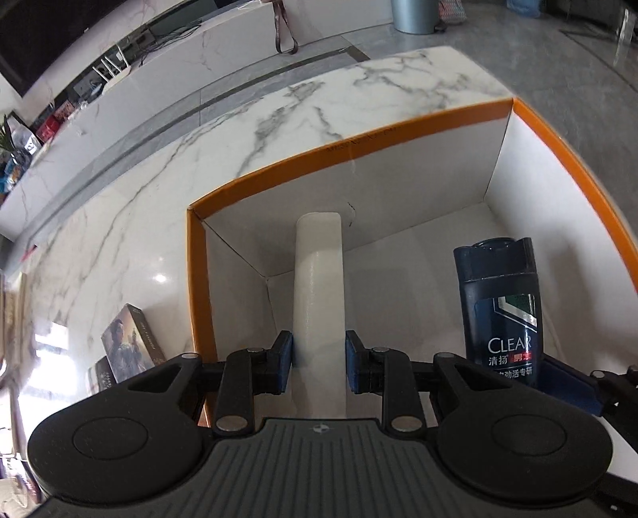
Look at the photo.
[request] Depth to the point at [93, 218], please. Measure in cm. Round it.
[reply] 38 cm
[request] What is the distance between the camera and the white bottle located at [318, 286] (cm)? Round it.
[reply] 15 cm
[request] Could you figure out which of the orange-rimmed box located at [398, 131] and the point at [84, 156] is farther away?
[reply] The point at [84, 156]
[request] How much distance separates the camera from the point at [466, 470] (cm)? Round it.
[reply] 4 cm
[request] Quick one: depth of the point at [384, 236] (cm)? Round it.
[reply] 25 cm
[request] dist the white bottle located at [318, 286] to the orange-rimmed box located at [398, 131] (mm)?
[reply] 98 mm
